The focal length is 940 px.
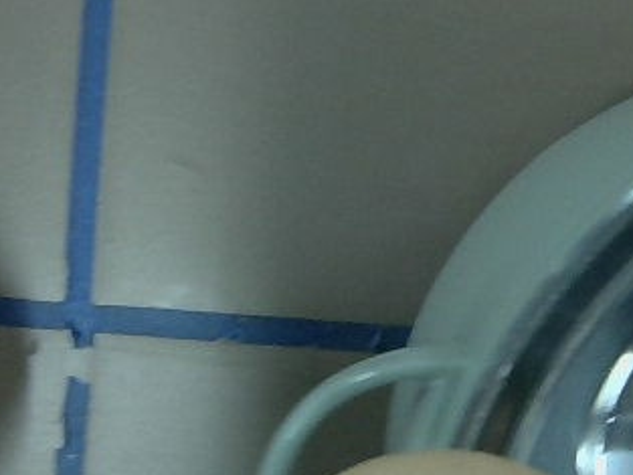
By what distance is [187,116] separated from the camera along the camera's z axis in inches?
12.62

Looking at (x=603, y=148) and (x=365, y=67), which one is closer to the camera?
(x=603, y=148)

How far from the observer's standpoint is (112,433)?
1.086 ft

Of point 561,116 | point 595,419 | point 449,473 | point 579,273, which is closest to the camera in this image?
point 449,473

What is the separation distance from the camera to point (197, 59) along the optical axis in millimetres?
319

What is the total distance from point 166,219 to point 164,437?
7.6cm

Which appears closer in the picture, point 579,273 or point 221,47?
point 579,273

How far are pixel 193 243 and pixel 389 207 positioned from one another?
0.224ft

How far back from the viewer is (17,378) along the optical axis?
331 mm

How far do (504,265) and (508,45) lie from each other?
117 millimetres

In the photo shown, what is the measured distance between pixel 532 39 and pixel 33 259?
18.6 cm

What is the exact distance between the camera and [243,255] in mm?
323

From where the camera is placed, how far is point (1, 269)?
329 mm

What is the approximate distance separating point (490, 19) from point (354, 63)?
48 mm

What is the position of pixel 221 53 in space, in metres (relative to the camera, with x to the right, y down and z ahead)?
(-0.032, -0.062, 0.318)

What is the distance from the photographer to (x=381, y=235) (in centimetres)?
32.0

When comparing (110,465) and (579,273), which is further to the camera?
(110,465)

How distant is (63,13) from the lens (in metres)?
0.320

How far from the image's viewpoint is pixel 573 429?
273mm

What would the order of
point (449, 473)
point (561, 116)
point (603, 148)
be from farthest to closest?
point (561, 116) → point (603, 148) → point (449, 473)

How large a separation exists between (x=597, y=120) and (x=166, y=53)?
144mm

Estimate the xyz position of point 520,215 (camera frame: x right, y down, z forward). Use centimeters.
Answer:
(5.3, -0.6, 24.3)

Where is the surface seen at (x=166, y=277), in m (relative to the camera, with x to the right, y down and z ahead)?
(-0.051, 0.014, 0.326)
